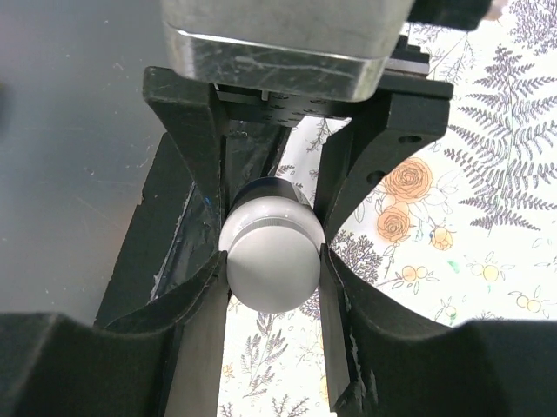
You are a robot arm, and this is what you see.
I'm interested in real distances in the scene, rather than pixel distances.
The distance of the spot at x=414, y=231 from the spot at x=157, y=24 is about 35.3 centimetres.
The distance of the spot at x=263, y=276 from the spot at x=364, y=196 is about 6.1 centimetres.
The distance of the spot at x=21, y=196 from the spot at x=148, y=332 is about 44.4 centimetres.
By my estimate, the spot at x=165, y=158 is 35.5 centimetres from the camera.
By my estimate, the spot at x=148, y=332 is 6.1 centimetres from the camera.
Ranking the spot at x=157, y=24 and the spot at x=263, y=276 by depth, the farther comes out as the spot at x=157, y=24.
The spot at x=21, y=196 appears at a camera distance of 40.1 centimetres.
